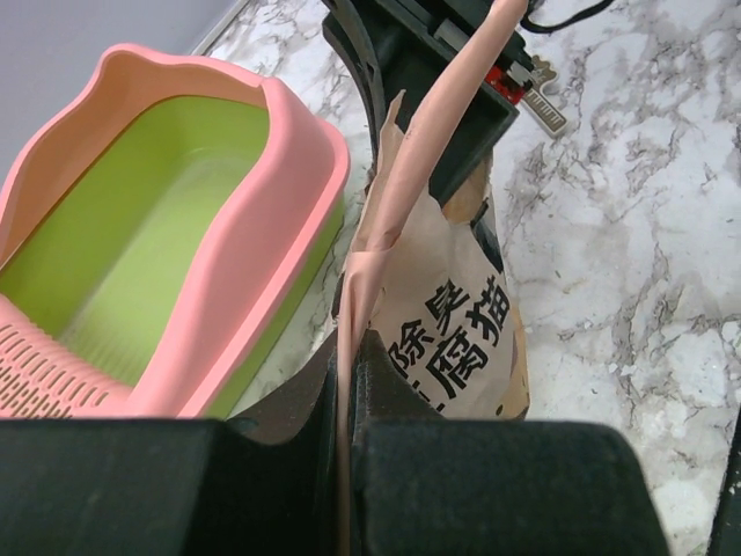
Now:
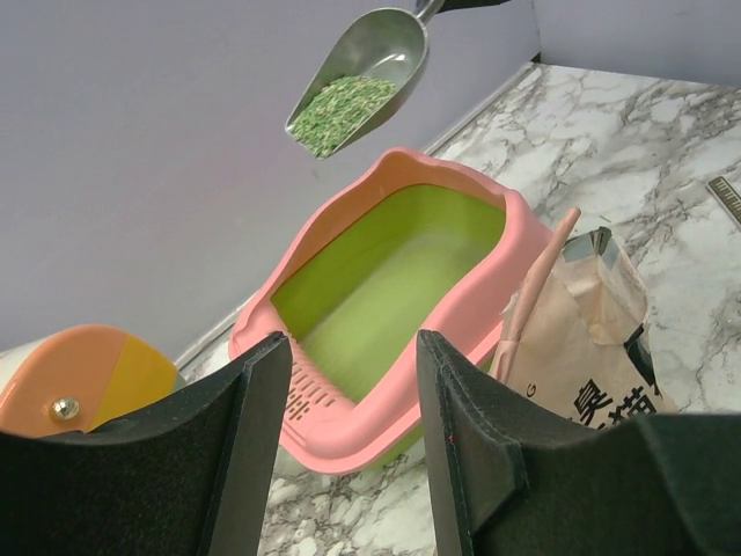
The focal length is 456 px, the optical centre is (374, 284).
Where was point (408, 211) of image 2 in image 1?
[169, 136]
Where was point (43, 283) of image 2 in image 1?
out of view
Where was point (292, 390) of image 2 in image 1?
[44, 399]
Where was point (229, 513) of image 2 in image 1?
on the gripper
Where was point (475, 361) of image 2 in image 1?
[273, 297]
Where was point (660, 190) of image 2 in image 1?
hidden
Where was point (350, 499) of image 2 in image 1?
hidden
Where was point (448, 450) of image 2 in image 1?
on the gripper
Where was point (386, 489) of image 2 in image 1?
hidden
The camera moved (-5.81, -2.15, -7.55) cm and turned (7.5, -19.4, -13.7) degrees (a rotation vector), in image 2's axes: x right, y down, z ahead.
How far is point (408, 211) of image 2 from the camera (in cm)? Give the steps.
Same point in image 1: (169, 136)
Lens distortion: small
Corrected for the turn = (169, 136) rotated by (-7.5, 19.4, 13.7) degrees = (367, 186)
Parallax in x = 367 - 408 = -41 px
Pixels from centre = 367 - 374 = -7 px
Depth = (focal length · move right - pixels from centre · move ahead) / parallax = (456 · (-5.81) - (-7) · (-7.55)) / (-41) = (-2649.36 - 52.85) / (-41) = -2702.21 / (-41) = 65.9 cm
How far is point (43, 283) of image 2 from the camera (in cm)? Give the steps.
Same point in image 1: out of view, so can't triangulate
Depth by eye ≈ 56.2 cm
